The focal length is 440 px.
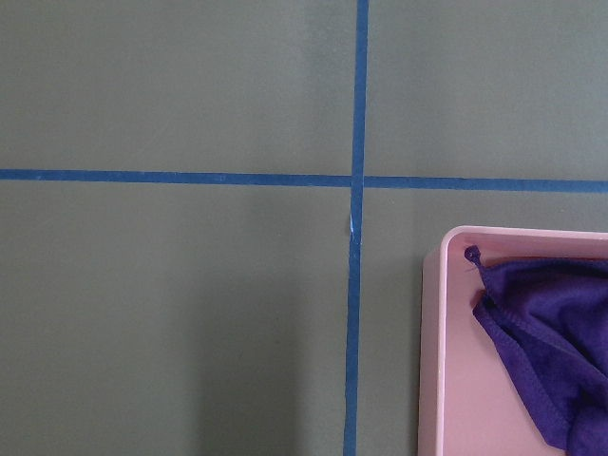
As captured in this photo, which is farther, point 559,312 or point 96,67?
point 96,67

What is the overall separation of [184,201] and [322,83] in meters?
0.162

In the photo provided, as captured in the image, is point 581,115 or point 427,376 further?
point 581,115

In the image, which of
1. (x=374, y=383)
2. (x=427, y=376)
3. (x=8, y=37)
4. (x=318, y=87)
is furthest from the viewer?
(x=8, y=37)

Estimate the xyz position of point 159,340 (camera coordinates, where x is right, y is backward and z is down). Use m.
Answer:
(-0.125, -0.376, 0.098)

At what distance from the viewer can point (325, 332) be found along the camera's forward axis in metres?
0.368

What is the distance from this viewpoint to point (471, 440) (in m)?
0.350

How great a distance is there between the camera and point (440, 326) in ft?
0.880

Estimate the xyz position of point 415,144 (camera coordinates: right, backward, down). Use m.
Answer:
(0.096, -0.379, -0.071)

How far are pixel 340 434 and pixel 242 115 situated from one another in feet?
0.937

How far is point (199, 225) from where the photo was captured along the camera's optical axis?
38.5 cm

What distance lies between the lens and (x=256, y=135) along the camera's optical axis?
390 millimetres

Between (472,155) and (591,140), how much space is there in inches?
3.91

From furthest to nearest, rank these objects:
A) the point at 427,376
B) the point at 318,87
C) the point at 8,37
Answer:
the point at 8,37 > the point at 318,87 > the point at 427,376

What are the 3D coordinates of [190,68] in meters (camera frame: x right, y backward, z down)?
(-0.104, -0.401, -0.144)

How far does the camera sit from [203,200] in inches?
15.24

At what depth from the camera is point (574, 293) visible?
330 millimetres

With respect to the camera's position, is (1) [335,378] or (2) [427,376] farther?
(1) [335,378]

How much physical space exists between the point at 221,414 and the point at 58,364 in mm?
150

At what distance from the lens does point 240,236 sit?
382mm

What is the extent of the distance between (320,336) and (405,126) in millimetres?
195

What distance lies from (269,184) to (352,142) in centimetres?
8.2

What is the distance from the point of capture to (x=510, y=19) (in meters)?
0.384
